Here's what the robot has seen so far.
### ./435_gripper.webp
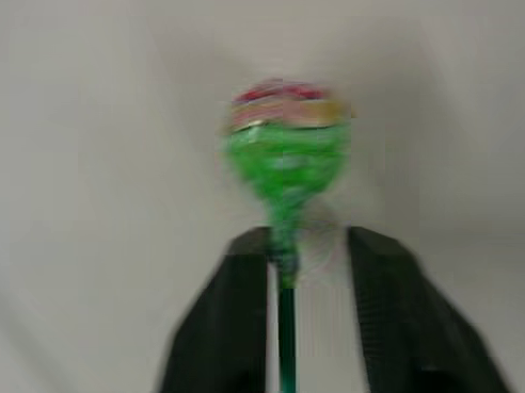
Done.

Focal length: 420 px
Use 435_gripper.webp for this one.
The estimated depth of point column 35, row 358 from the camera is 0.156 m.
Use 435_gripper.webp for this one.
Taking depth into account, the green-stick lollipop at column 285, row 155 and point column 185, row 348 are 0.041 m apart.
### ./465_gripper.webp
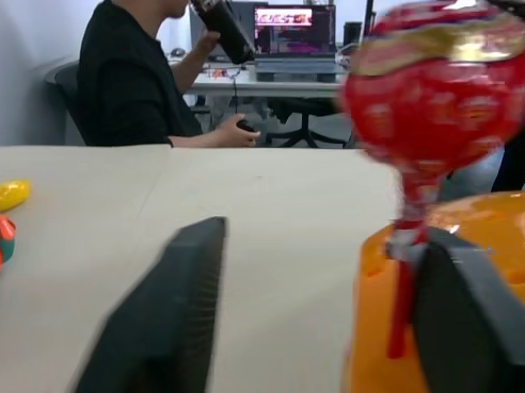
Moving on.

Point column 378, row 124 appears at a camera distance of 0.083 m.
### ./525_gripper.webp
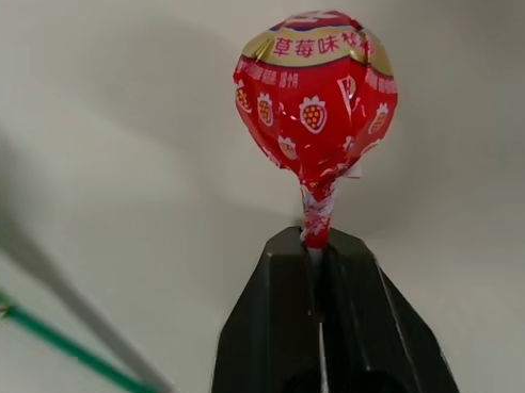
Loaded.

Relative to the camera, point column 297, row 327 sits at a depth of 0.062 m.
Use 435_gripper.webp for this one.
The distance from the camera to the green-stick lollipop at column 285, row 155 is 0.084 m.
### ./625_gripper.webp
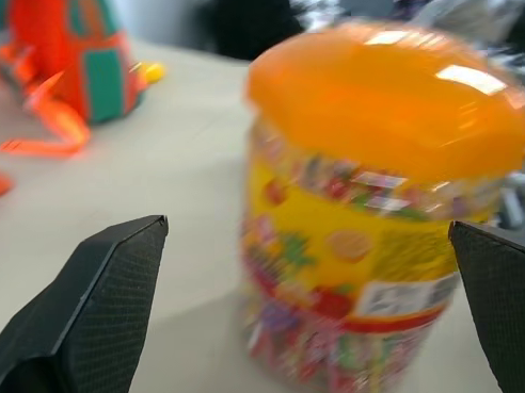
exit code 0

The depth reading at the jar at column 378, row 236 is 0.159 m.
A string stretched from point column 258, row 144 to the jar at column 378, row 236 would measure 0.066 m.
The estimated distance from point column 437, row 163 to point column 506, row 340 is 0.078 m.
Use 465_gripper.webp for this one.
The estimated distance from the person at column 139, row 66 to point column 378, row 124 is 0.918 m.
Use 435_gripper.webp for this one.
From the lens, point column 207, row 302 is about 0.072 m away.
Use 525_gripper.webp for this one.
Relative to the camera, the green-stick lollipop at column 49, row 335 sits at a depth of 0.125 m.
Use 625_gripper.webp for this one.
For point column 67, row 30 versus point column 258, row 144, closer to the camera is point column 258, row 144.
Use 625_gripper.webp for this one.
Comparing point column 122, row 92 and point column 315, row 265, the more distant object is point column 122, row 92.
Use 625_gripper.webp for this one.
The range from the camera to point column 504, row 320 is 0.075 m.
